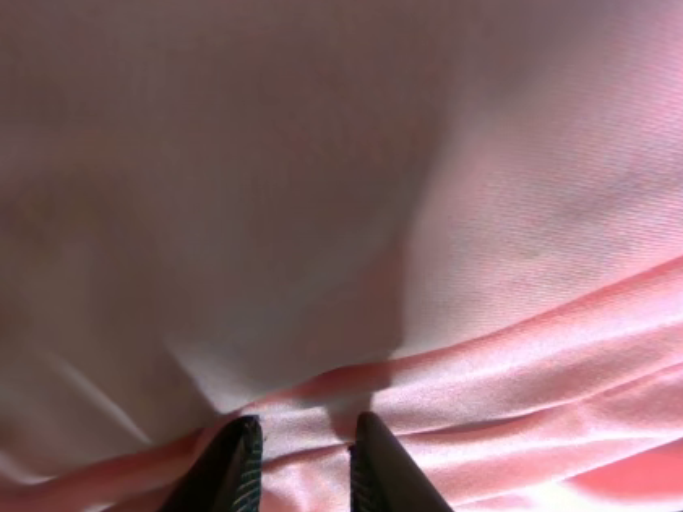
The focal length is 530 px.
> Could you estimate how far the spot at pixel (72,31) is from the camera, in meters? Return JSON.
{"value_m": 0.055}
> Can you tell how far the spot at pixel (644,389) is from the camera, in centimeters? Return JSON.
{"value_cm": 13.7}
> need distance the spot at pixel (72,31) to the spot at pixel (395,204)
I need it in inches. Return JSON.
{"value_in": 1.9}
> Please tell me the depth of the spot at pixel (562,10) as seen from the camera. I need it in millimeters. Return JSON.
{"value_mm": 70}
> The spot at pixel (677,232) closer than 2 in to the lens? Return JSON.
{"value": false}
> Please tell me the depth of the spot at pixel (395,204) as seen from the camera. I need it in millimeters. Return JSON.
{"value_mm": 82}
